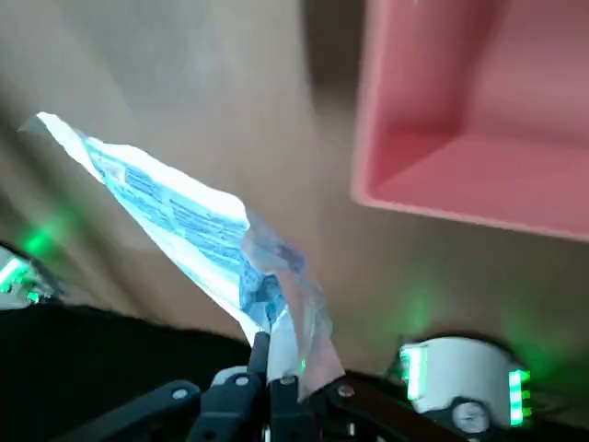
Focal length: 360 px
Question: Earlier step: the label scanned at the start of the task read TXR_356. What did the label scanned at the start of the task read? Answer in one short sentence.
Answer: The label read TXR_356.

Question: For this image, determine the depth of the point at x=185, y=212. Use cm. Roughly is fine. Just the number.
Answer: 15

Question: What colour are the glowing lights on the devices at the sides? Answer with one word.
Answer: Green

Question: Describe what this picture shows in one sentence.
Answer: A black gripper holds a crinkled white and blue plastic packet near a pink bin, with glowing green lights on devices at the sides.

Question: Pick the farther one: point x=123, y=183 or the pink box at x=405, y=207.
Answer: pink box at x=405, y=207

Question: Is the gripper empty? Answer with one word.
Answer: No

